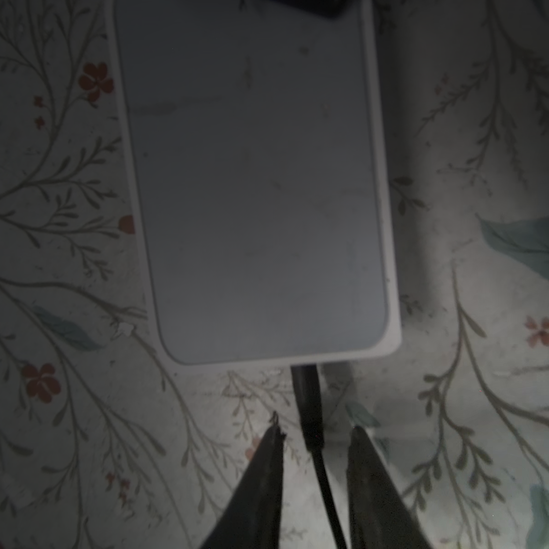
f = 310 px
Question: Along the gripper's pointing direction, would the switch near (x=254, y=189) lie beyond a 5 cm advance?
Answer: No.

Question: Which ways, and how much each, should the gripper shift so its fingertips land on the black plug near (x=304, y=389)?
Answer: Left by 0.2 cm / up by 1.3 cm / forward by 0.8 cm.

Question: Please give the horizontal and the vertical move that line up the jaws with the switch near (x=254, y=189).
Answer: Left by 1.5 cm / up by 6.7 cm.

